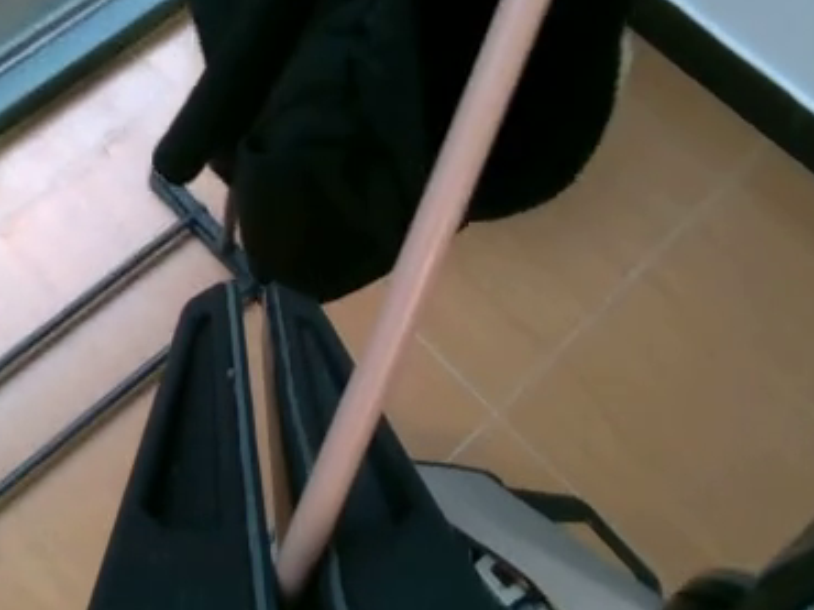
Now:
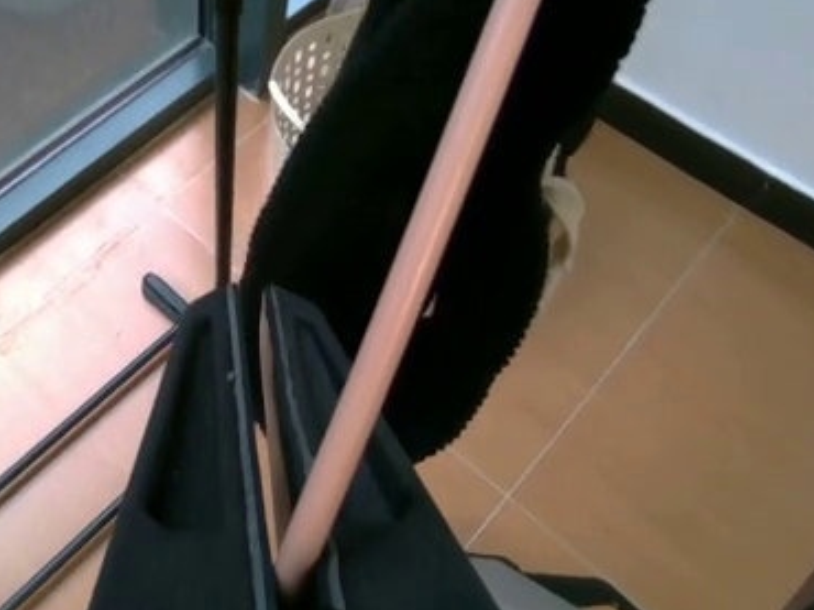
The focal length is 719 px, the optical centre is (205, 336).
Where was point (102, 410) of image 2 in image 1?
[101, 301]
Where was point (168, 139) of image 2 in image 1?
[182, 22]
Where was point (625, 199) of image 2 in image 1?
[652, 121]
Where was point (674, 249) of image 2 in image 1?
[694, 178]
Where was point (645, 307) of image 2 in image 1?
[656, 235]
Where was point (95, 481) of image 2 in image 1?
[92, 368]
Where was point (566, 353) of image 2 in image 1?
[571, 276]
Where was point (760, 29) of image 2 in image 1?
out of view
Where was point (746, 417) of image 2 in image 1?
[738, 352]
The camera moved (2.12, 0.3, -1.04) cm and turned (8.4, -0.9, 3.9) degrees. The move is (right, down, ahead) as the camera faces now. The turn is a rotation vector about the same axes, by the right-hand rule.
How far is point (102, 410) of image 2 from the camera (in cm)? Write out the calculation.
Match in image 1: (101, 301)
Lens distortion: small
With the camera's turn undone = (101, 301) rotated by (-8.4, 0.9, -3.9) degrees = (114, 413)
Shift in x = 114 - 102 = 12 px
Pixels from centre = 114 - 205 = -91 px
Depth = (focal length · move right - pixels from centre · move ahead) / shift = (719 · 2.12 - (-91) · (-1.04)) / 12 = (1524.28 - 94.64) / 12 = 1429.64 / 12 = 119.1 cm
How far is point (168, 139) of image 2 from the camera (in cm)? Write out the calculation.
Match in image 1: (182, 22)
Lens distortion: small
With the camera's turn undone = (182, 22) rotated by (-8.4, 0.9, -3.9) degrees = (177, 143)
Shift in x = 177 - 168 = 9 px, too small to triangulate
Depth by eye ≈ 147.2 cm
